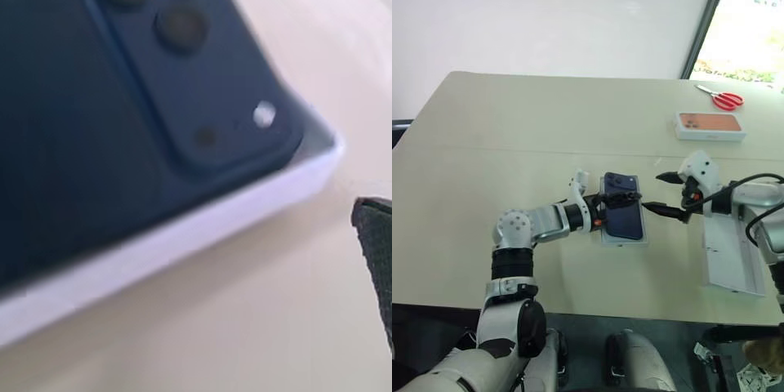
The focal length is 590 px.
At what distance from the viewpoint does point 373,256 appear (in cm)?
10.1

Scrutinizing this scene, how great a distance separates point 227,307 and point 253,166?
3.8cm

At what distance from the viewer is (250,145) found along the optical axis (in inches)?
6.32

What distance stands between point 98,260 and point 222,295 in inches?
1.50

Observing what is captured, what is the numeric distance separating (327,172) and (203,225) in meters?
0.05

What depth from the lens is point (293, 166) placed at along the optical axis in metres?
0.17

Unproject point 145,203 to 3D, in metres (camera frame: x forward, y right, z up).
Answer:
(0.145, -0.013, -0.002)

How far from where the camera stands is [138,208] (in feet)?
0.47

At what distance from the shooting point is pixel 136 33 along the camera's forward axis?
0.17m

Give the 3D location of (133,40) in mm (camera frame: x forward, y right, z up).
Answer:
(165, -18, 44)

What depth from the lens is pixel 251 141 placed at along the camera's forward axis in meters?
0.16

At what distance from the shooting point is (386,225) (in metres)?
0.10

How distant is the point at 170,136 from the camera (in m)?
0.15

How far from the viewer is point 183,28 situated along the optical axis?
0.559 ft

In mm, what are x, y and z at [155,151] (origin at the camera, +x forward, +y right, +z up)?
(152, -11, 12)
